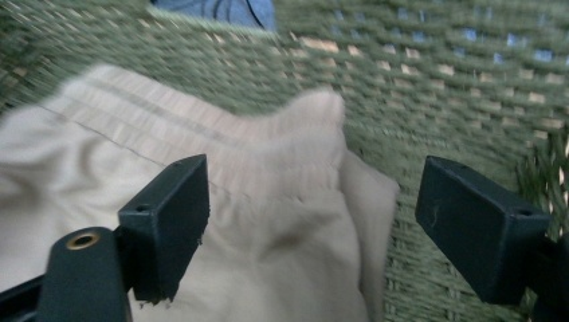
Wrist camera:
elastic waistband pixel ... 269,187
